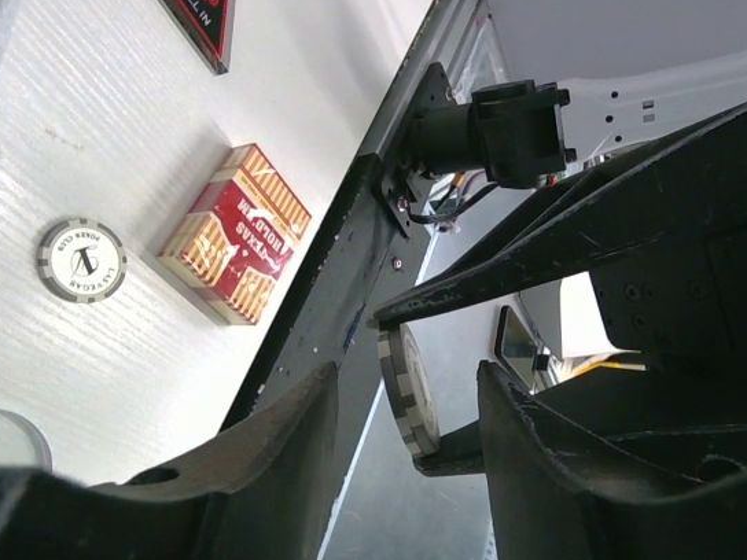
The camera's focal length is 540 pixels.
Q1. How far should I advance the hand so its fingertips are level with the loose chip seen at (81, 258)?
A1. 9.6 cm

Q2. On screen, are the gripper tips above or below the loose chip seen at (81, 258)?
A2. below

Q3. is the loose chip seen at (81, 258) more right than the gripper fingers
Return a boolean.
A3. false

